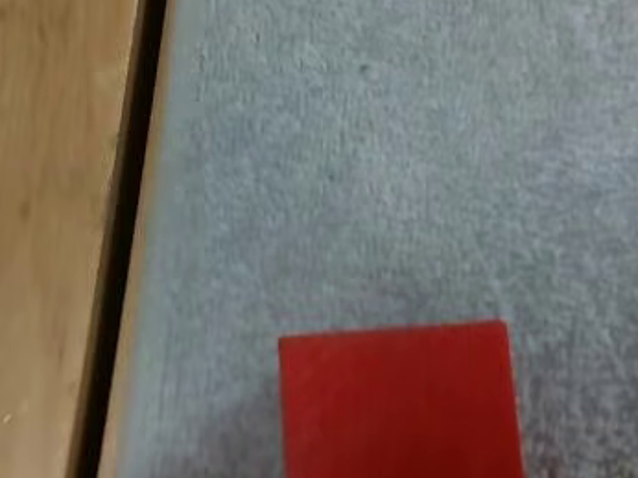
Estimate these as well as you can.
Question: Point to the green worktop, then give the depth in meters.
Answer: No green worktop in view

